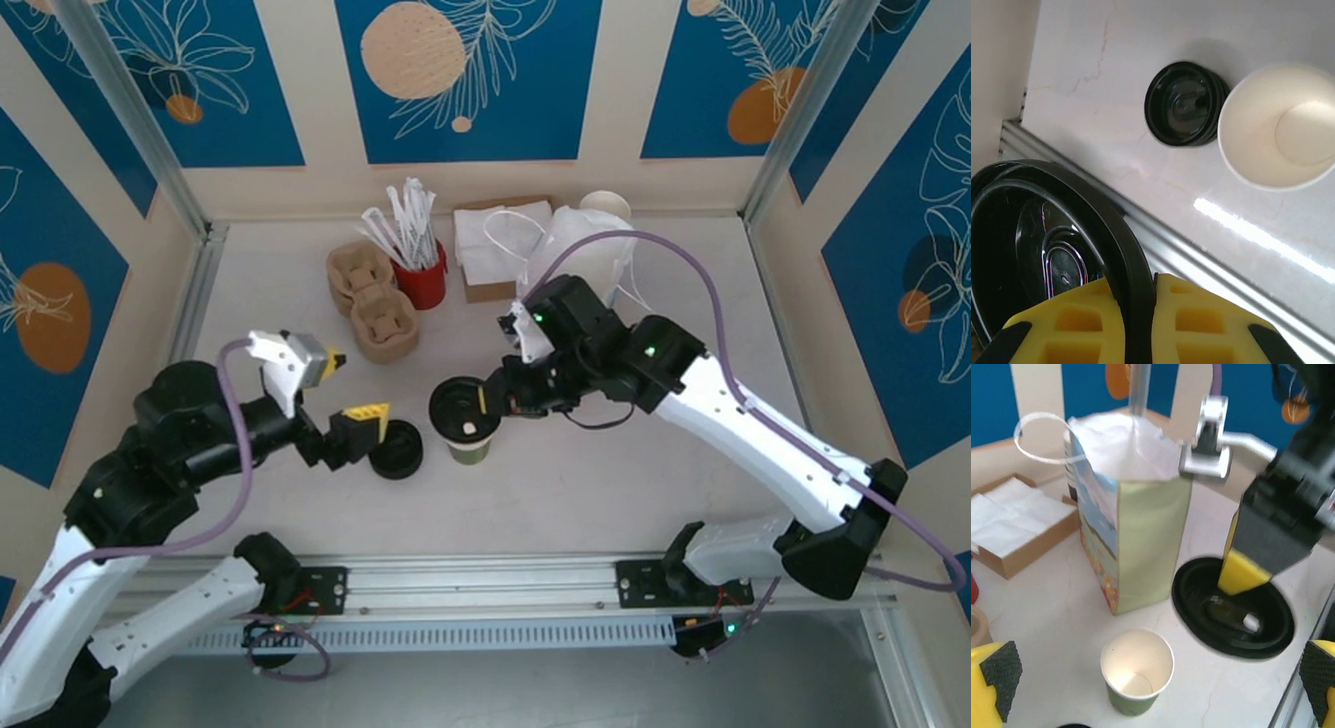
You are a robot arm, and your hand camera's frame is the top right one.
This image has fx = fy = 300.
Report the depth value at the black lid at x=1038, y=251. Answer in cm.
Looks like 11.1 centimeters.
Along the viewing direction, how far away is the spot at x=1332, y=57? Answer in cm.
It's about 28.0 centimeters away.
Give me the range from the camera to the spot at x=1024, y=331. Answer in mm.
The spot at x=1024, y=331 sits about 58 millimeters away.
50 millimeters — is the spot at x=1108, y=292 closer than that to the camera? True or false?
False
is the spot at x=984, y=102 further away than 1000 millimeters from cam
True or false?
False
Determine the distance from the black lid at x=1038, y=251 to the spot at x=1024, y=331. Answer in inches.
Roughly 2.2 inches.
